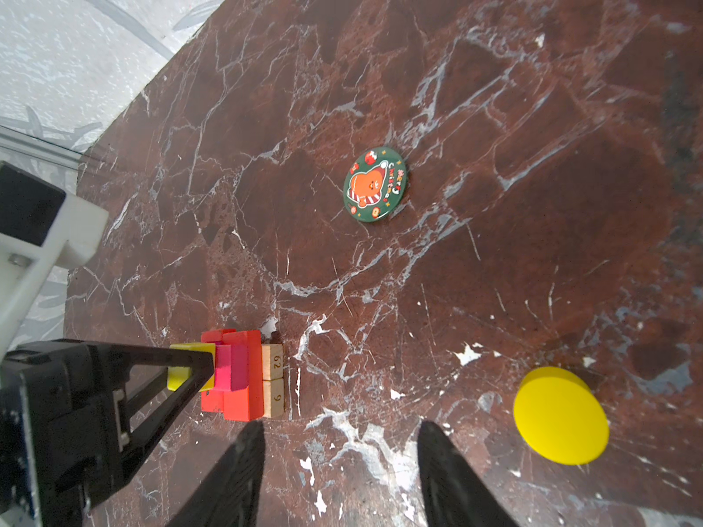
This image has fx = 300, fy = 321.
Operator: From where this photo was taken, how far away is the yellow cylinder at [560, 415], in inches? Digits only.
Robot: 4.7
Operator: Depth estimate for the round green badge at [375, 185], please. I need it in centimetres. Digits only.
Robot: 20.3
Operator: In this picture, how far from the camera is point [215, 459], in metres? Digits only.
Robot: 0.265
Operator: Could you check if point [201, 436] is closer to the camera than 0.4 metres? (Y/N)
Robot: Y
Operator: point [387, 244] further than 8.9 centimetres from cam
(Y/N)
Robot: Y
